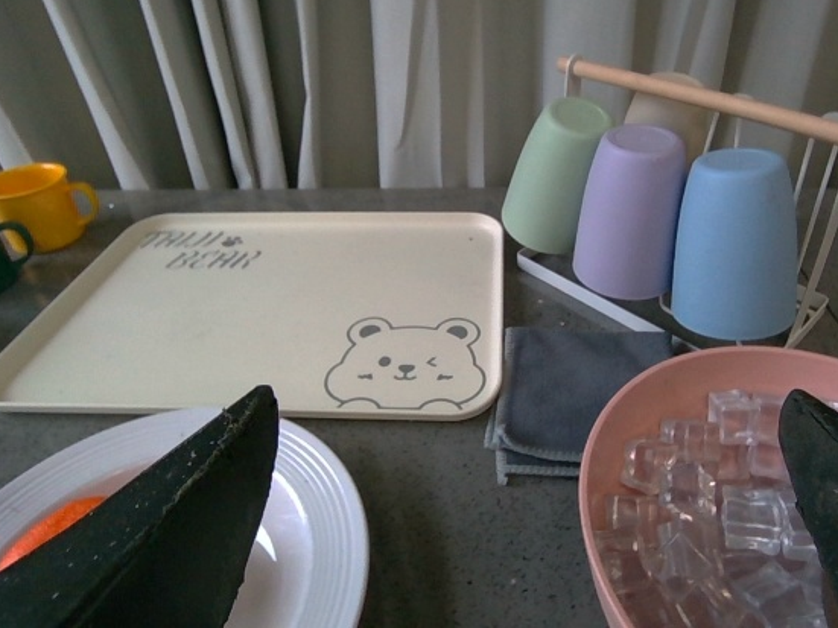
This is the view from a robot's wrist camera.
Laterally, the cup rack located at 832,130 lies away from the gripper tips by 204 millimeters to the right.
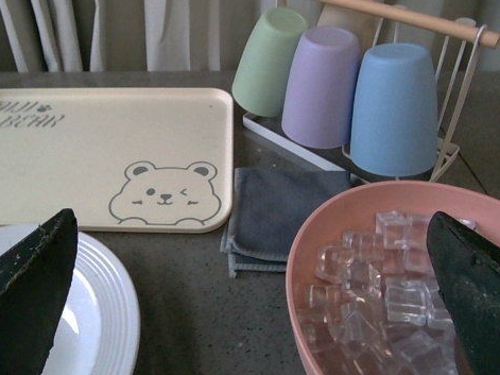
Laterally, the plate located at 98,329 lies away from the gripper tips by 94 millimeters to the left.
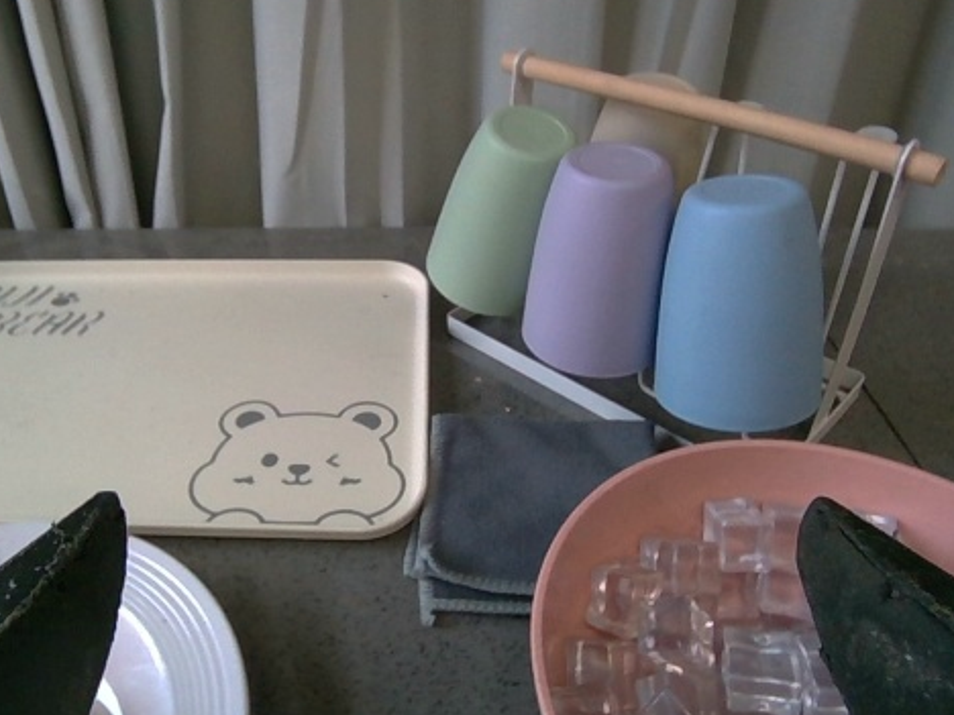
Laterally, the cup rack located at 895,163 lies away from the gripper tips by 210 millimeters to the right.
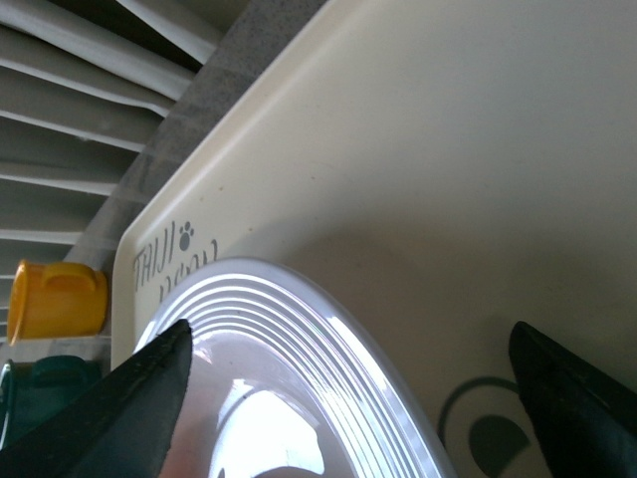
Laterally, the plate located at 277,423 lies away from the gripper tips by 25 millimeters to the left.
